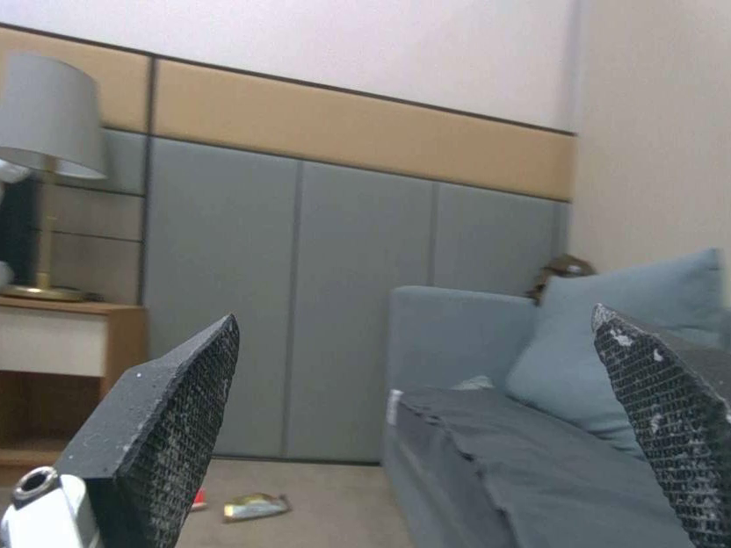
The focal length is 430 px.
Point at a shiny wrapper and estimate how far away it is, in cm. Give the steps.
Location: (256, 507)
Edge pixels: (223, 511), (288, 501)
Size in pixels = sqrt((288 - 223)^2 + (511 - 501)^2) = 66 px
Real size: about 20.2 cm
Distance from the camera = focal length * real size / size in pixels = 430 * 20.2 / 66 = 131.6 cm
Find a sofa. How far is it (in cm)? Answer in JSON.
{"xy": [520, 456], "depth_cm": 83.4}
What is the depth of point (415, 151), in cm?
174.4
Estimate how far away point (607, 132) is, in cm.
164.8
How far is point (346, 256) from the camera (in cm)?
169.6
